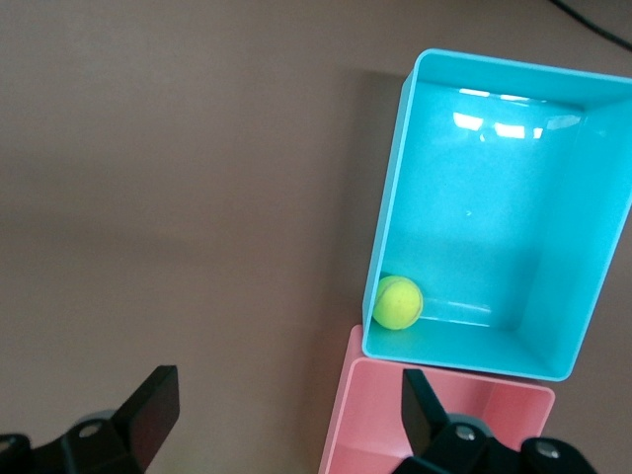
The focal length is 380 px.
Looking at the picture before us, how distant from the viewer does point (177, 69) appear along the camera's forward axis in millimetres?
442

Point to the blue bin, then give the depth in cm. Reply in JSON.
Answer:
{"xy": [395, 159], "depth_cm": 39.2}

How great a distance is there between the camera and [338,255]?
0.499m

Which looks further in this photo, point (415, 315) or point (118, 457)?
point (415, 315)

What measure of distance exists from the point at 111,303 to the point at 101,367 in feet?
0.340

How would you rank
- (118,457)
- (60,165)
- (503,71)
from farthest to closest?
1. (60,165)
2. (503,71)
3. (118,457)

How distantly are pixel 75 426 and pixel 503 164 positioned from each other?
48.9cm

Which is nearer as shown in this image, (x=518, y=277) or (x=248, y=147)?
(x=248, y=147)

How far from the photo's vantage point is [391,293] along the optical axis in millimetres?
460

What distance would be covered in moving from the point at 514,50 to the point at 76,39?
0.504 metres

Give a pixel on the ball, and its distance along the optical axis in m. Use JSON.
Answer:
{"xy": [397, 302], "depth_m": 0.458}

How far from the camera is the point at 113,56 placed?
1.441 ft

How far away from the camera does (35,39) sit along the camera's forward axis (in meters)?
0.435

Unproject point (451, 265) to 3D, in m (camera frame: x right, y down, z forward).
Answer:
(0.175, 0.035, 0.502)

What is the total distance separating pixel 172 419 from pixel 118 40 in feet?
1.476

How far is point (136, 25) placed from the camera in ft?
1.413

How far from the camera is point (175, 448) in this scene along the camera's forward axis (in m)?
0.577

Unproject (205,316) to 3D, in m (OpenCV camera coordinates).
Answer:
(-0.154, 0.107, 0.521)

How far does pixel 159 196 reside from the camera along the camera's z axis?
0.480 metres
